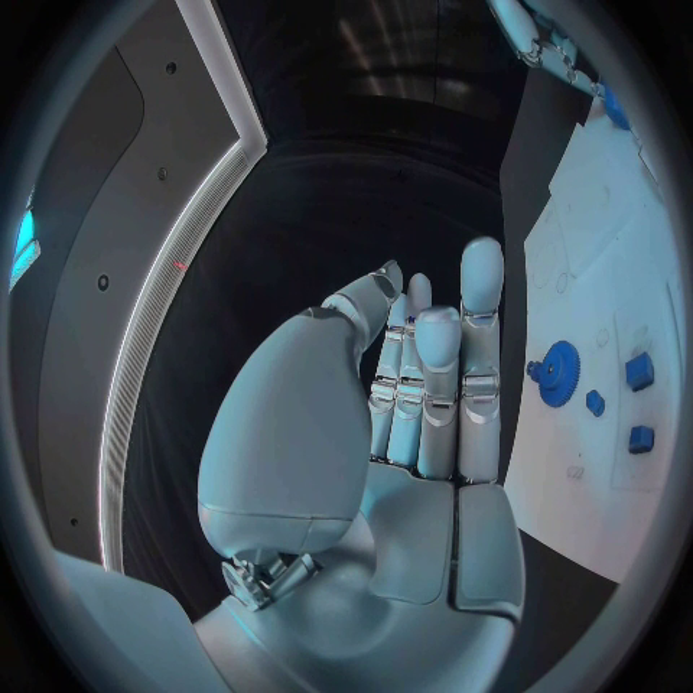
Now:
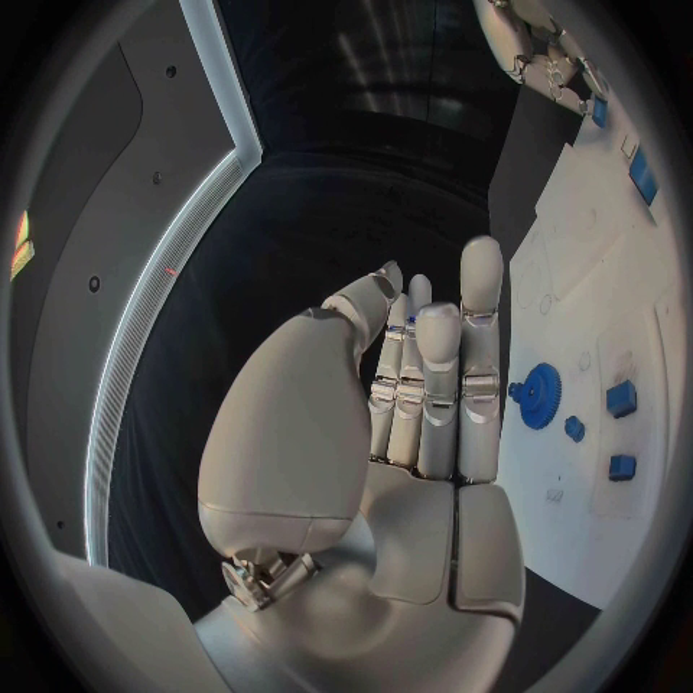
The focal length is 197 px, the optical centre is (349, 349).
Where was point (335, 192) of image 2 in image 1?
[343, 178]
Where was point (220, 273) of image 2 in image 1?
[228, 264]
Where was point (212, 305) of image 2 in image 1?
[222, 296]
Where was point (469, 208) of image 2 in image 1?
[479, 191]
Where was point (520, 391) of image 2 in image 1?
[539, 370]
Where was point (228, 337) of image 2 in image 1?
[239, 326]
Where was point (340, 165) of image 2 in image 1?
[346, 151]
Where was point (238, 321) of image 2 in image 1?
[249, 310]
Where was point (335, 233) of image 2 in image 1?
[344, 218]
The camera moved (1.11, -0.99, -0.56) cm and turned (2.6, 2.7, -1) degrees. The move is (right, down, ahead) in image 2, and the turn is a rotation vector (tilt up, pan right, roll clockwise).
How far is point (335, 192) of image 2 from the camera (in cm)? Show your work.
Match in image 1: (343, 178)
Lens distortion: too large to triangulate
Depth: about 94.8 cm
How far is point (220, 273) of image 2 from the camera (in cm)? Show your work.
Match in image 1: (228, 264)
Lens distortion: too large to triangulate
Depth: about 92.7 cm
